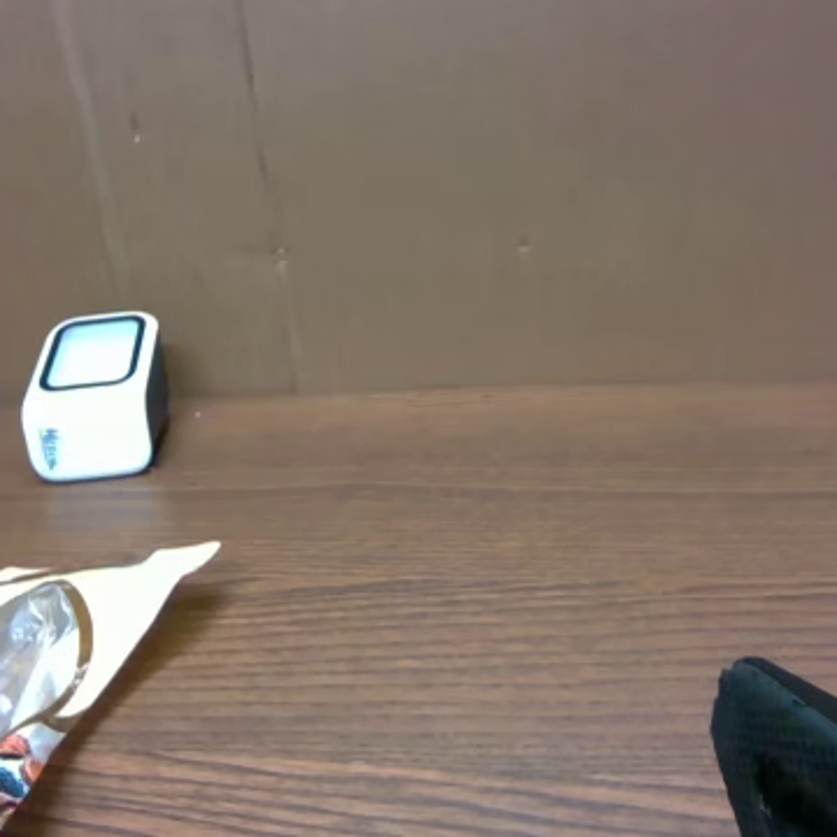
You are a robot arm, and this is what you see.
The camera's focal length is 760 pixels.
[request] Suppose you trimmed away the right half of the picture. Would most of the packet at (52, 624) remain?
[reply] yes
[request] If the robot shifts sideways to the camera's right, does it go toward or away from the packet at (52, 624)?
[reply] away from
